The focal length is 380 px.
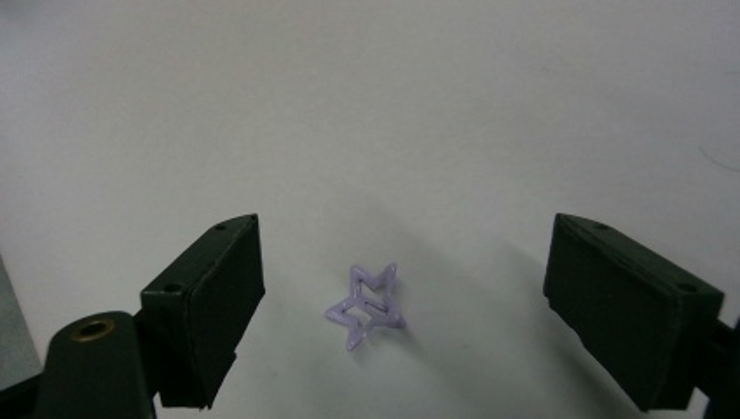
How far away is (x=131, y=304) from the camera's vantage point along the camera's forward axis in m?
0.146

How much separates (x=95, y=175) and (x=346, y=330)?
0.149 m

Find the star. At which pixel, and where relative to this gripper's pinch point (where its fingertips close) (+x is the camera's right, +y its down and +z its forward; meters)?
(367,306), offset (-0.009, 0.025, 0.011)

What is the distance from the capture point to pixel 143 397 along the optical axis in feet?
0.161

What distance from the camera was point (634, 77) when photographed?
13.3 centimetres

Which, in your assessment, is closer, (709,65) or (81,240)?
(709,65)

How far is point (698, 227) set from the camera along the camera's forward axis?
0.358 ft

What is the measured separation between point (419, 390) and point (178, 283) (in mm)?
76

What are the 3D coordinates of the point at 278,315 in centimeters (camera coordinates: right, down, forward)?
(-3.1, 3.6, 13.0)

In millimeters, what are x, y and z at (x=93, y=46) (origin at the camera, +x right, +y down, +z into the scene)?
(-169, -100, 230)

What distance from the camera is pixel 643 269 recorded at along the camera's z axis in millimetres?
66

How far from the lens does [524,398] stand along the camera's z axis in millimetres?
102

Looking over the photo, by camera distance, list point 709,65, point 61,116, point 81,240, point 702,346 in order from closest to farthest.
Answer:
point 702,346, point 709,65, point 81,240, point 61,116

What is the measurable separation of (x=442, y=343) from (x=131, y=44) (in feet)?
0.776

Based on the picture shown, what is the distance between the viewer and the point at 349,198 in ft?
0.465

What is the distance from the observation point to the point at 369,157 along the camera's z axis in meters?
0.147

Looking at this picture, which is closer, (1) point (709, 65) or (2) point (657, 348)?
(2) point (657, 348)

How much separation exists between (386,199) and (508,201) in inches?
1.64
